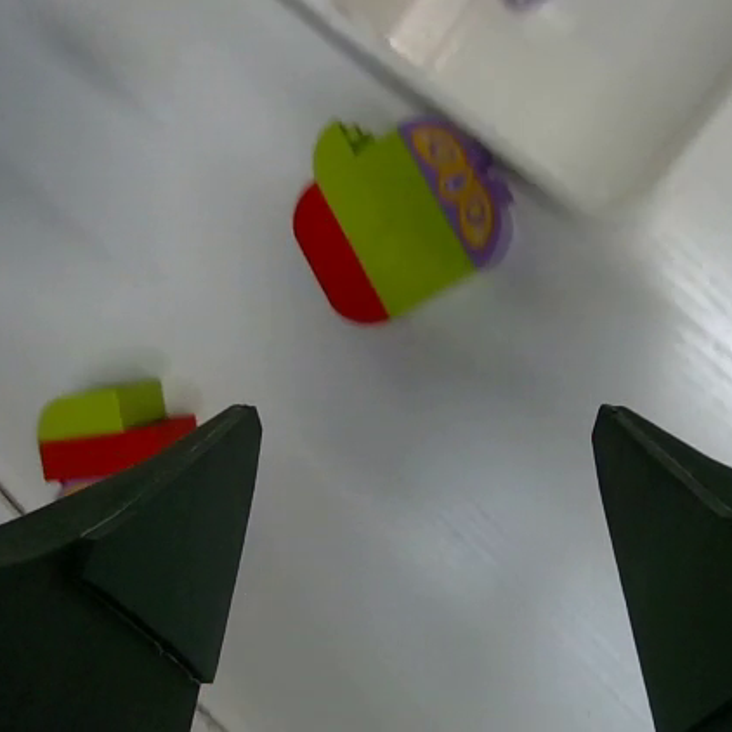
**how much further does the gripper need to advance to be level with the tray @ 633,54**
Approximately 17.1 cm

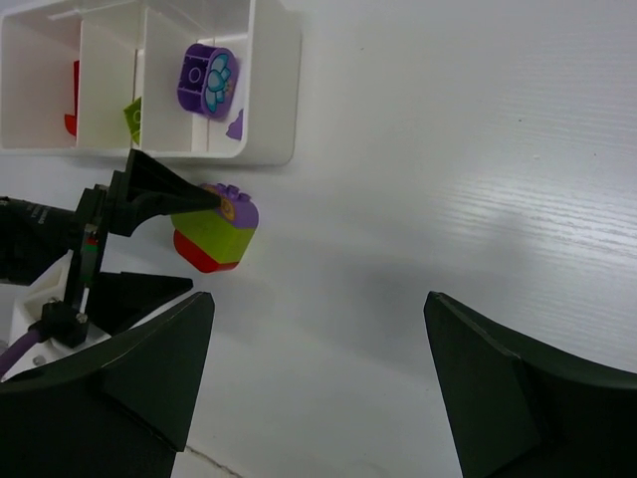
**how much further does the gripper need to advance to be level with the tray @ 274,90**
Approximately 21.5 cm

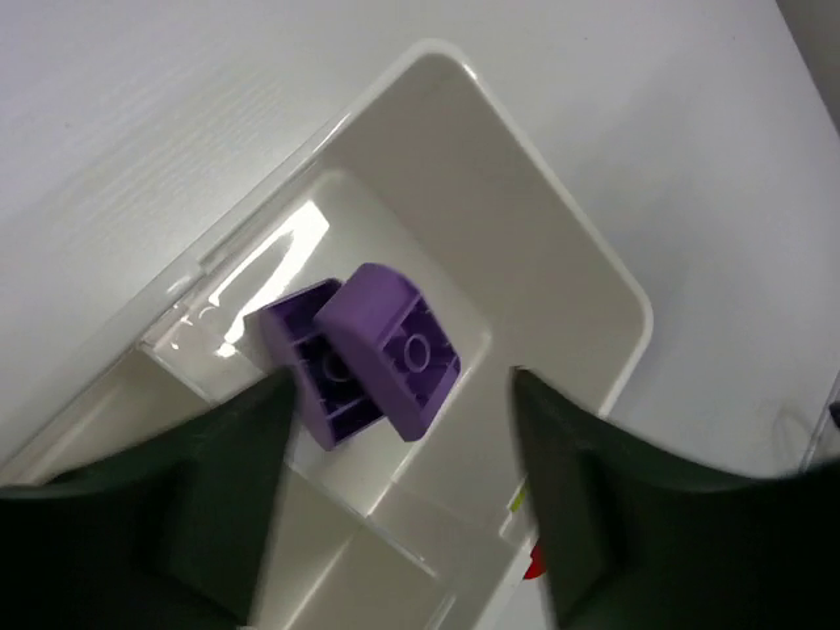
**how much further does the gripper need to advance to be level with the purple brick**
Approximately 2.0 cm

